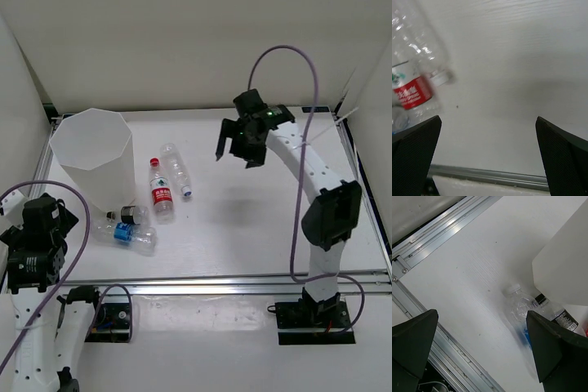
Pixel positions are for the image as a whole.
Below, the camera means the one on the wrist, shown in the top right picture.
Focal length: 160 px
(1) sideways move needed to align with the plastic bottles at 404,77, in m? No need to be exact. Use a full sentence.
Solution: The TCP must translate sideways to align with the plastic bottles at 404,77, by 0.17 meters left.
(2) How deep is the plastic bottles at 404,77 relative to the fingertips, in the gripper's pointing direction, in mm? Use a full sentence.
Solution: The forward distance from the fingertips along the tool axis to the plastic bottles at 404,77 is 152 millimeters.
